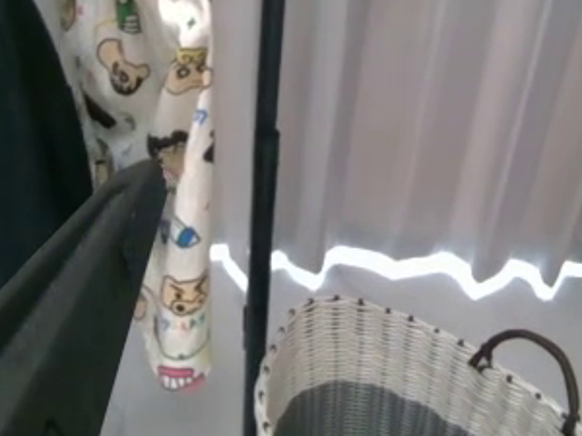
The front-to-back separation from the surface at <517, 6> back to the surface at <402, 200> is 33cm.
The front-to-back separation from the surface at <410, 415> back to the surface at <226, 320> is 52cm.
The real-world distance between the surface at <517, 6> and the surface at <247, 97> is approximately 62cm.
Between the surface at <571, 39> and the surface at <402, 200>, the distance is 57cm.
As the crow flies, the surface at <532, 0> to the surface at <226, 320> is 97cm.
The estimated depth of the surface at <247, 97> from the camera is 140cm.
